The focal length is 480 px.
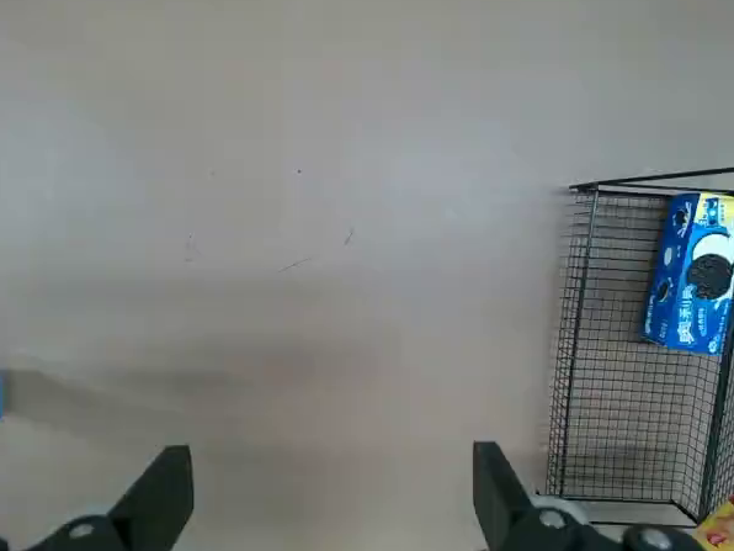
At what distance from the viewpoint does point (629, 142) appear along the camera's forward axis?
56.8cm

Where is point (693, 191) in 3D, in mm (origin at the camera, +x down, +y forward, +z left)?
(-101, 573, -393)

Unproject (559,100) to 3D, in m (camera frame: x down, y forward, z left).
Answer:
(-0.206, 0.562, -0.227)

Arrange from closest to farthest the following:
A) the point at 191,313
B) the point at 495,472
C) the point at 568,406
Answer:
the point at 495,472
the point at 568,406
the point at 191,313

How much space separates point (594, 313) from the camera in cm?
59.0

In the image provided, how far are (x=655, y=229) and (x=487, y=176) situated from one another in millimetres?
216

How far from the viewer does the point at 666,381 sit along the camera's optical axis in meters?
0.60

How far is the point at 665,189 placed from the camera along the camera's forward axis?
22.52 inches

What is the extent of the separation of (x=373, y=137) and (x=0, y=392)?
0.57 metres

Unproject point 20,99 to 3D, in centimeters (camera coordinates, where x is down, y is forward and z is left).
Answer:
(-20.8, 55.8, 41.0)

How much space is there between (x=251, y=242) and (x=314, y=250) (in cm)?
7.7

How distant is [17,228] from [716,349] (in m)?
0.83

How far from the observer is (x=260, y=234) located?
0.58 meters

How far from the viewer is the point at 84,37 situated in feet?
1.81

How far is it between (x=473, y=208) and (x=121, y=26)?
464 mm

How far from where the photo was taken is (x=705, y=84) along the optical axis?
56.1 centimetres

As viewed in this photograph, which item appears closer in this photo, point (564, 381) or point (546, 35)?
point (546, 35)

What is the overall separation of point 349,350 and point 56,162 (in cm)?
42.1

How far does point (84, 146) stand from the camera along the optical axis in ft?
1.85

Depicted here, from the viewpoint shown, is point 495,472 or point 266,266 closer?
point 495,472

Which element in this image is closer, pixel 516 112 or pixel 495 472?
pixel 495 472

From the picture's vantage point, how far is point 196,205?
1.880 feet

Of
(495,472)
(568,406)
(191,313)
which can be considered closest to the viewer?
(495,472)
